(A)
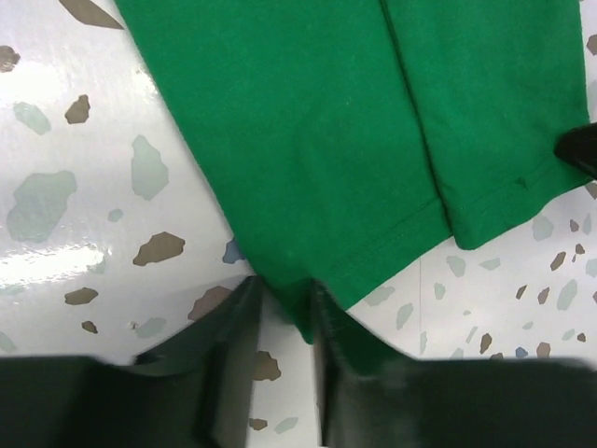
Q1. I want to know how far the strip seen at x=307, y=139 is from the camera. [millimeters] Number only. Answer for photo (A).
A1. 142

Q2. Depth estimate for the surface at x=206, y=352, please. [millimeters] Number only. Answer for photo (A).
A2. 77

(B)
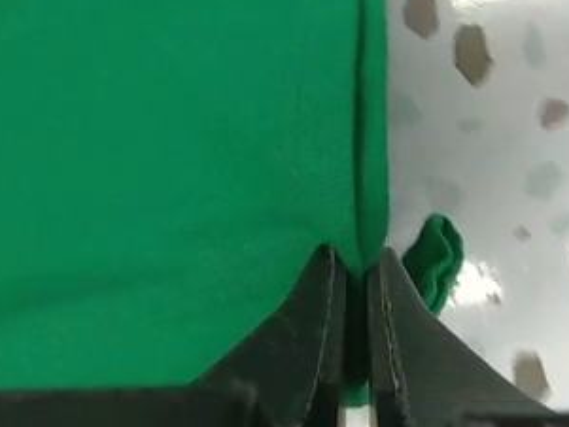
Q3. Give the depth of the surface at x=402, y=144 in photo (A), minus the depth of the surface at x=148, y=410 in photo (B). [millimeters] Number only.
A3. 121

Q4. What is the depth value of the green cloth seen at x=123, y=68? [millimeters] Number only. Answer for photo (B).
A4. 264

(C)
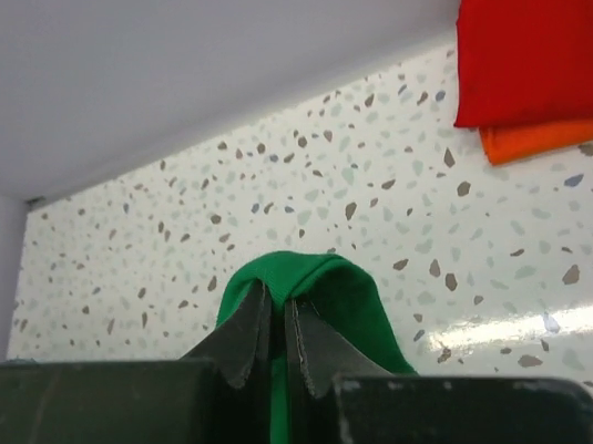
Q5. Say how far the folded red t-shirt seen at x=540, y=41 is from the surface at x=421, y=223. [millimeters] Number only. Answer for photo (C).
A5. 230

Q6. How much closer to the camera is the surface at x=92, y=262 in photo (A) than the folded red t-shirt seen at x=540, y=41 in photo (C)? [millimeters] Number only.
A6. 348

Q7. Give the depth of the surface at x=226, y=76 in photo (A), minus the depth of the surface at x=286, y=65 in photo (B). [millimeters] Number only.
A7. -112

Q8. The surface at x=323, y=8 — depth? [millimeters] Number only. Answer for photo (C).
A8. 563

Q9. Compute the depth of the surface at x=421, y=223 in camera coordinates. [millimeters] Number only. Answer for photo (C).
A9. 528

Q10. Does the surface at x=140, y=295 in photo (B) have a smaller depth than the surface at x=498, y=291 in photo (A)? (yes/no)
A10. no

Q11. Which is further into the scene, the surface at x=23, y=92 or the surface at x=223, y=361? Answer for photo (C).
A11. surface at x=23, y=92

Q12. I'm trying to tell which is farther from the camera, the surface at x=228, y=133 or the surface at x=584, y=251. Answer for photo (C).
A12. surface at x=228, y=133

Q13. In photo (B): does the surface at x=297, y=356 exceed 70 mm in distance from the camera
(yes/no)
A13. yes

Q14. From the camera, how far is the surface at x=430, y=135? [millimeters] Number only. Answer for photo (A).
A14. 156

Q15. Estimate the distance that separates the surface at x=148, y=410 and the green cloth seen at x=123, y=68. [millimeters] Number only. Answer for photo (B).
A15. 241

